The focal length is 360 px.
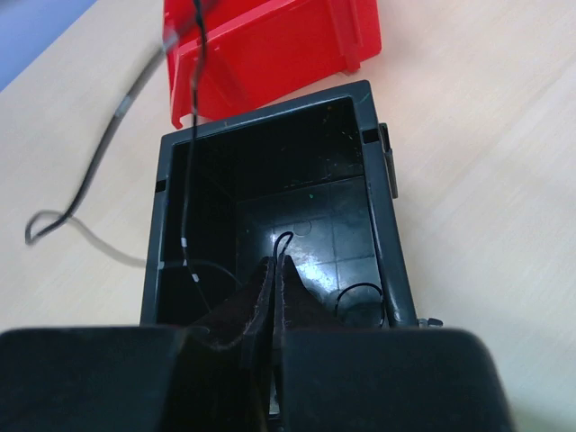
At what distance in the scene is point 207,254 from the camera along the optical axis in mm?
213

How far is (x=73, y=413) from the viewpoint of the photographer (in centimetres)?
2.9

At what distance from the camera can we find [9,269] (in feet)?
1.055

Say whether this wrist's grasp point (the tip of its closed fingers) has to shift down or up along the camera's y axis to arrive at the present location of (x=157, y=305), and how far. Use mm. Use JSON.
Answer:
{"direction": "down", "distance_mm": 22}

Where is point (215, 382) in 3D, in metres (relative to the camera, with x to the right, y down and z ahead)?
(-0.010, 0.021, 0.046)

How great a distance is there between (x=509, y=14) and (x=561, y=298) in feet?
0.650

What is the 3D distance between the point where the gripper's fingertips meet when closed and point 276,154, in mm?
86

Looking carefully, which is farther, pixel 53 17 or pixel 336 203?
pixel 53 17

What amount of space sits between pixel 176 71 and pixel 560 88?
244 mm

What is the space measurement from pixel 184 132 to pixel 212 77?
6.7 centimetres

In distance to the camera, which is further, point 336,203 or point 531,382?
point 336,203

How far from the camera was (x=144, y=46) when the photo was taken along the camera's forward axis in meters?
0.387

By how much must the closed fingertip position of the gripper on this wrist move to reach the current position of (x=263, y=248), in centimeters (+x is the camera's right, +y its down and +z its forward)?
(-1.3, 0.1, 9.2)

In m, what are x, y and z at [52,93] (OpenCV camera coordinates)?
(-0.279, -0.148, 0.414)

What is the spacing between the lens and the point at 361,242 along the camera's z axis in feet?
0.719

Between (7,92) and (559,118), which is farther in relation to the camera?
(7,92)

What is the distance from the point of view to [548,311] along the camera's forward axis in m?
0.176

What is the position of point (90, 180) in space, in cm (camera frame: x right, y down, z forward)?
(-18.7, -3.6, 33.1)

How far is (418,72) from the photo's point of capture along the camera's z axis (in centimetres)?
25.5

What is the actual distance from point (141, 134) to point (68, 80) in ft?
0.548

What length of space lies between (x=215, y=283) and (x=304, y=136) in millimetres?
102

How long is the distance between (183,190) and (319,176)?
89 mm

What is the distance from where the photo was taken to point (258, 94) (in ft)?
0.907

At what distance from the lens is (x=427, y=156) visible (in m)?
0.229

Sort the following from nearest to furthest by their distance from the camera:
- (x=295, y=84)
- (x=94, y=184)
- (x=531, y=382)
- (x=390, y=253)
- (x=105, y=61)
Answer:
1. (x=390, y=253)
2. (x=531, y=382)
3. (x=295, y=84)
4. (x=94, y=184)
5. (x=105, y=61)

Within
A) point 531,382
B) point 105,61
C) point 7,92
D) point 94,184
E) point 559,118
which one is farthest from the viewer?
point 7,92

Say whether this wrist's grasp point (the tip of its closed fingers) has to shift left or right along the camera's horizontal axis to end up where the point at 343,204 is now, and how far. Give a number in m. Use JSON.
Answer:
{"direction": "right", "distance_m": 0.040}
